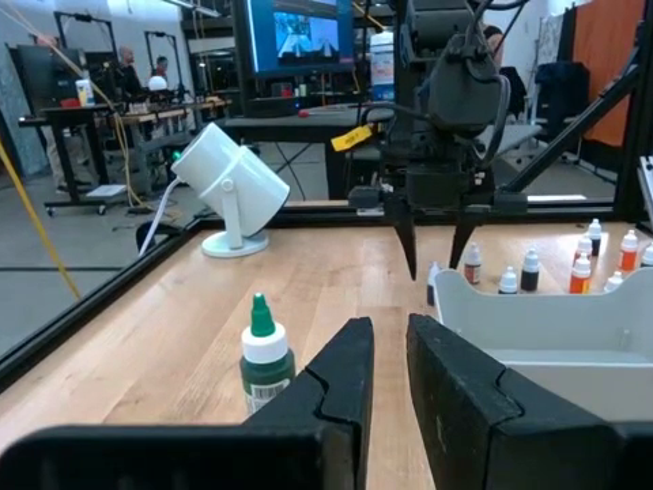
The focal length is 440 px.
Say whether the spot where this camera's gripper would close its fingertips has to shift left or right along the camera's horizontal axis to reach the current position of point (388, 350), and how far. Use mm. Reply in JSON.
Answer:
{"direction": "right", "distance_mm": 39}

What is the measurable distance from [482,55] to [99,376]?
39.7 centimetres

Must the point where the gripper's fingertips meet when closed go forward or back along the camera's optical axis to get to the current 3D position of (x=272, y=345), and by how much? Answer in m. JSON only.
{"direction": "forward", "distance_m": 0.152}

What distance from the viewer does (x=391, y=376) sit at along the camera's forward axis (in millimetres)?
348

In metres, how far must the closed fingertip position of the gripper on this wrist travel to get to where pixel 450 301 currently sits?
0.294

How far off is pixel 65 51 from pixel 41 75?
0.854 ft

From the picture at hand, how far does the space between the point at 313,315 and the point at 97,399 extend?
0.649ft

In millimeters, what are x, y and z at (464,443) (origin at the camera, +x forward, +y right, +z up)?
(68, 22, -31)

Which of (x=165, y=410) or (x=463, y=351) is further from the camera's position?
(x=165, y=410)

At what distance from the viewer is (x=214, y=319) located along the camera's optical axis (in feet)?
1.464

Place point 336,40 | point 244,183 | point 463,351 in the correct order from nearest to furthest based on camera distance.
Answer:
point 463,351
point 244,183
point 336,40

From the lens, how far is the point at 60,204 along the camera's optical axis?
3326 millimetres

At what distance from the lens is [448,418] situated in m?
0.075

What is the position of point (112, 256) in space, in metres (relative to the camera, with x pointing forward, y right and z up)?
(2.530, -1.207, -0.065)

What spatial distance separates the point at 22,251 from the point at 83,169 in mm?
1036

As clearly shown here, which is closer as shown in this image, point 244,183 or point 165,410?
point 165,410

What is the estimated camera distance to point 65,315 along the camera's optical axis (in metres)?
0.443

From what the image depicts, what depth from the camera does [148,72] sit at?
360.6cm

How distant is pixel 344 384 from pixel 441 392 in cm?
2.1

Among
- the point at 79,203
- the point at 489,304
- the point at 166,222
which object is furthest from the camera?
the point at 79,203

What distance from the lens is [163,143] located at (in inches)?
131.87

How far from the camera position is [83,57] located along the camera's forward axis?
3014 mm

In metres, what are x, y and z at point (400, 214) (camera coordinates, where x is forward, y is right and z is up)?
(0.414, 0.070, 0.029)

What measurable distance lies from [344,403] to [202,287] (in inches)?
18.67

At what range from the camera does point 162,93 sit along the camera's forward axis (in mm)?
3341

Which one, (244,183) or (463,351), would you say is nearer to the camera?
(463,351)

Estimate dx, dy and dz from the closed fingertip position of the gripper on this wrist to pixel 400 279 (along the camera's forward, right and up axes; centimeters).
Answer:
(39.6, 7.1, -2.0)
